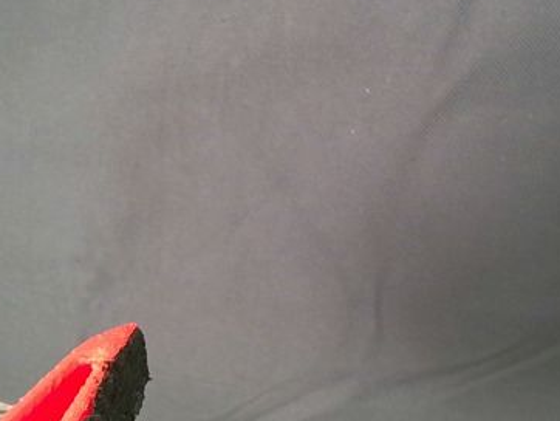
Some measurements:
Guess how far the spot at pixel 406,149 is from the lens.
20.2 cm.
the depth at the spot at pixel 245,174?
21.8 cm.
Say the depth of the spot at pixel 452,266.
21.1 cm.
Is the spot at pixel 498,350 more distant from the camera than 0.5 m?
No.
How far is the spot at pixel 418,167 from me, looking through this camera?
20.3 cm.
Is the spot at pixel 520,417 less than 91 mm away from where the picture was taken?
No.
